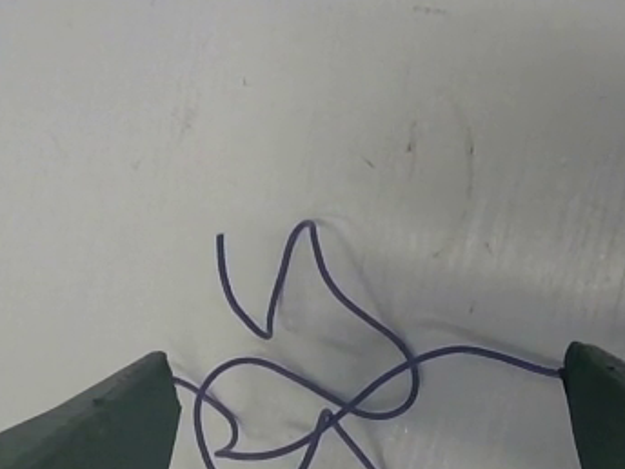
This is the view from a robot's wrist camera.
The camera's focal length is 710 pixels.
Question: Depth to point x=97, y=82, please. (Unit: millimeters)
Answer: about 253 mm

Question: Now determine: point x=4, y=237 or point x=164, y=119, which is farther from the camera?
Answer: point x=4, y=237

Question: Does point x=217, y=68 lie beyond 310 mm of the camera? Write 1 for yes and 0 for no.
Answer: 0

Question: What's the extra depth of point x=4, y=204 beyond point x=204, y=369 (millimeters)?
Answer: about 50 mm

